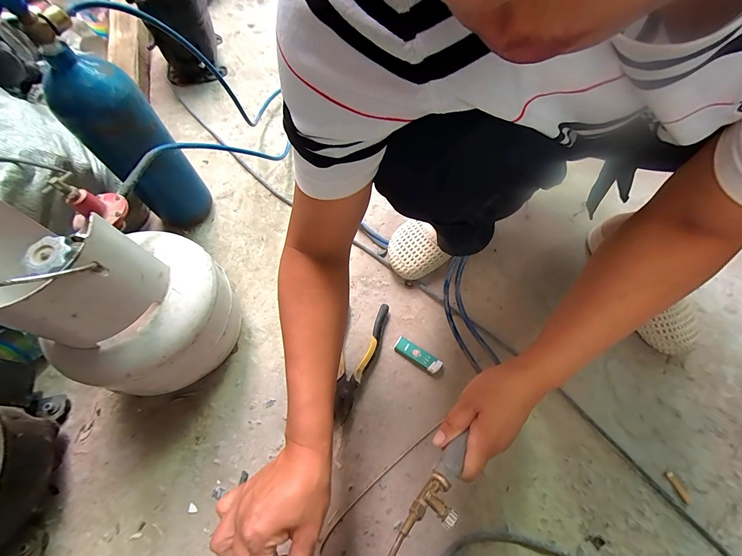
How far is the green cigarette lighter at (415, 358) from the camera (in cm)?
52.3
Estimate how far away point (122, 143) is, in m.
0.463
